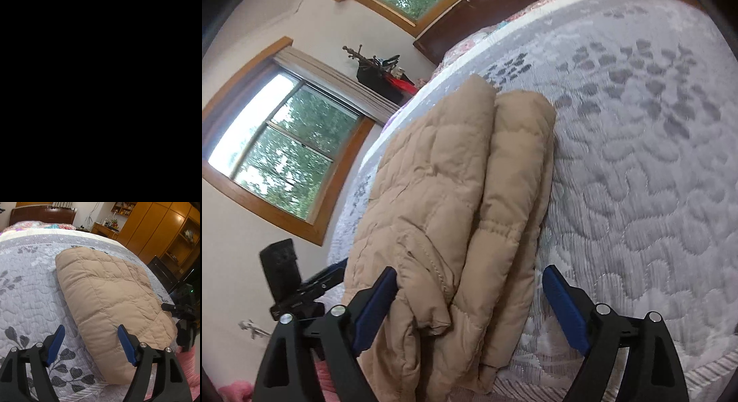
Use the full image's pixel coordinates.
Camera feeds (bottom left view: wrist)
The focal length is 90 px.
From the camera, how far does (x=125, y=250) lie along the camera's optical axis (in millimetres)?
691

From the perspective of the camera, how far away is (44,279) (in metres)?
0.198

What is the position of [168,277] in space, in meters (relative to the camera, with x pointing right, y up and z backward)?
(0.890, 0.321, -0.955)

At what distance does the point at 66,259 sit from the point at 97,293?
0.364 ft

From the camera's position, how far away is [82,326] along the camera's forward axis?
14.1 cm

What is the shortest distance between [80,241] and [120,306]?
440 millimetres

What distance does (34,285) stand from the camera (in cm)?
17.5

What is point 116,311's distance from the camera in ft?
0.473

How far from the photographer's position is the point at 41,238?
12.02 inches

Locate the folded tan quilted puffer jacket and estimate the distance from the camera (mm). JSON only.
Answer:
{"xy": [110, 297], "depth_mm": 156}

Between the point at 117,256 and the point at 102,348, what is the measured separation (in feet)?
1.661

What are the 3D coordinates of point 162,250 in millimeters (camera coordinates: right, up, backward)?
(1111, 893, -1178)

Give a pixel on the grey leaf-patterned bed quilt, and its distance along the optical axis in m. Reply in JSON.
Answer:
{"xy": [14, 287], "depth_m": 0.142}

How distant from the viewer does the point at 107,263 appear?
219mm

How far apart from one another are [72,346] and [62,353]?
23mm

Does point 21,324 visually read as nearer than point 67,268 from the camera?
Yes

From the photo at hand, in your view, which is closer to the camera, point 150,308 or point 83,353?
point 83,353

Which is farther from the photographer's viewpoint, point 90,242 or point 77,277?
point 90,242

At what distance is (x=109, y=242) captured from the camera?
25.30 inches
